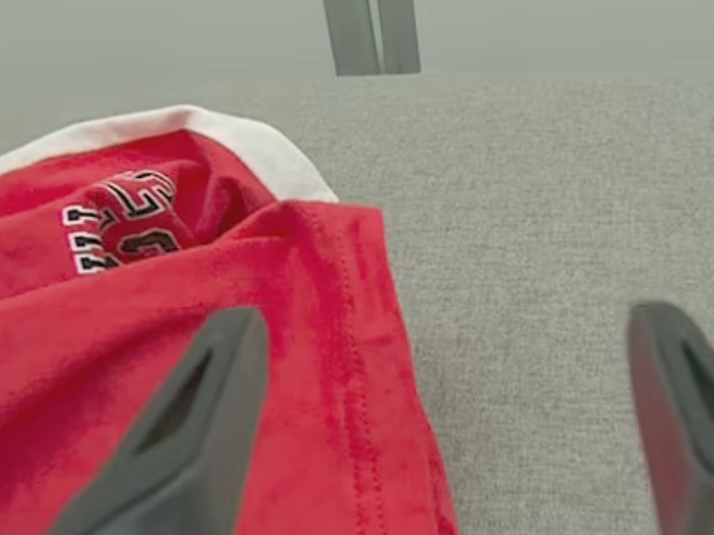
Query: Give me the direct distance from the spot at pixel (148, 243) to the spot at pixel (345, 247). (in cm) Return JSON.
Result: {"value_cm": 6.4}
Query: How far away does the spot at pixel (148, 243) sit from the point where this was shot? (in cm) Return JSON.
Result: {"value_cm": 25.8}
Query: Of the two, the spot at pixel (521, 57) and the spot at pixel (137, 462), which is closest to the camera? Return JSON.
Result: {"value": "spot at pixel (137, 462)"}
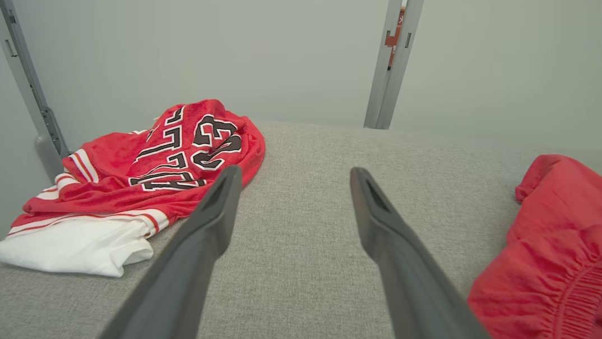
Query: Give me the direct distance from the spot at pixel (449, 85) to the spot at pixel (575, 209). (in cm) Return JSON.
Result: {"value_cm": 58.1}
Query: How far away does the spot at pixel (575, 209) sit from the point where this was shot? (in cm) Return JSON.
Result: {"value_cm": 23.4}
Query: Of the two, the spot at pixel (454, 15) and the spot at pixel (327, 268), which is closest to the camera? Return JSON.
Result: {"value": "spot at pixel (327, 268)"}
